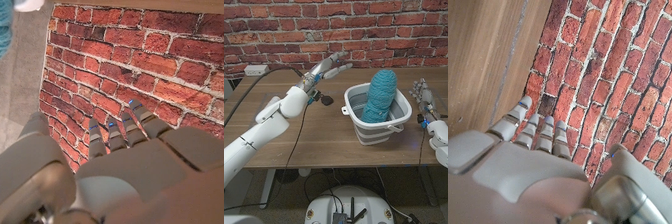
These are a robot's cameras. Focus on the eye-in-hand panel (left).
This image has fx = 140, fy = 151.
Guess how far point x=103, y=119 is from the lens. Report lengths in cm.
68.0cm
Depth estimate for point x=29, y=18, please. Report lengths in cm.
72.4cm
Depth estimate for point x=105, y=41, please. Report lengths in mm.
650mm
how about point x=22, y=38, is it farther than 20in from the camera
yes
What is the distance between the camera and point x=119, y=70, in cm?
63.2cm
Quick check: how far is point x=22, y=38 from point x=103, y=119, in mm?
612mm
